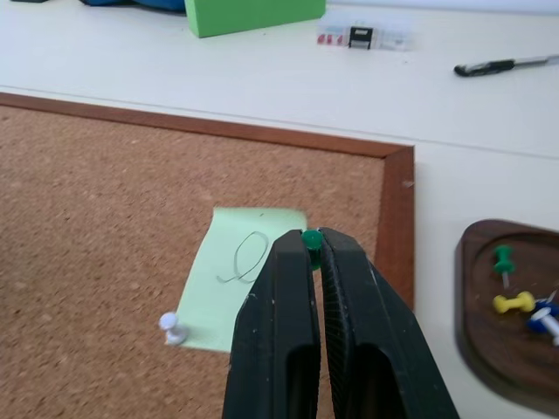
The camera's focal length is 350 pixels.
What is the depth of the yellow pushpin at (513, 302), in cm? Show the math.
Real size ≈ 1.6 cm
Endpoints: (494, 304), (535, 300)
Apparent size = √((535 - 494)² + (304 - 300)²) = 41 px
Distance = focal length × real size / apparent size = 350 × 1.6 / 41 = 13.7 cm
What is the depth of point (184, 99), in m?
0.301
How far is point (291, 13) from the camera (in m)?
0.448
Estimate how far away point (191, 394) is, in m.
0.119
